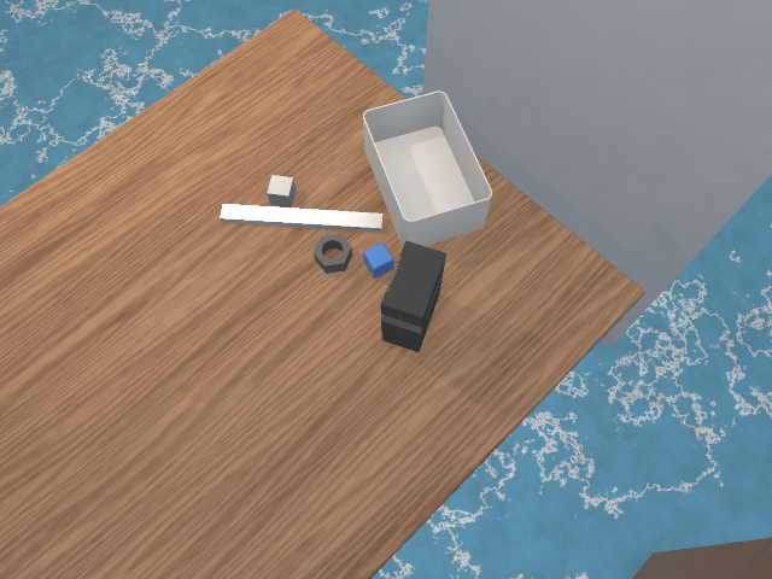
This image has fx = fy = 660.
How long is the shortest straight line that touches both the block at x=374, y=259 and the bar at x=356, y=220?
1.0 inches
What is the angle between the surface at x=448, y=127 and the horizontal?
89 degrees
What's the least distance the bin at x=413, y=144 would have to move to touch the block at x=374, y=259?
0.9 inches
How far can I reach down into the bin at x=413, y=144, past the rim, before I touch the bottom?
2.5 inches
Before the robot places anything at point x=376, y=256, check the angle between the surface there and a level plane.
0 degrees
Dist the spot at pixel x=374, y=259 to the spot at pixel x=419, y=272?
4.1 inches
